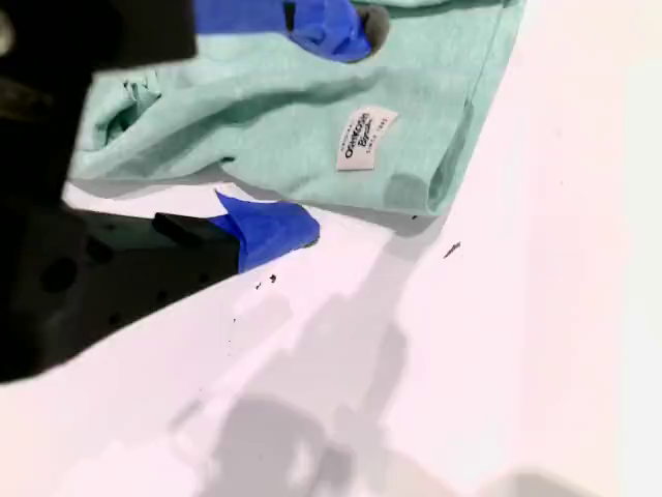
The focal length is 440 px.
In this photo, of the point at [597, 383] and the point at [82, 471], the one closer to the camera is the point at [597, 383].
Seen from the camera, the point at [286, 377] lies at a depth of 16.3 cm.
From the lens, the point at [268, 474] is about 15.6 cm away.
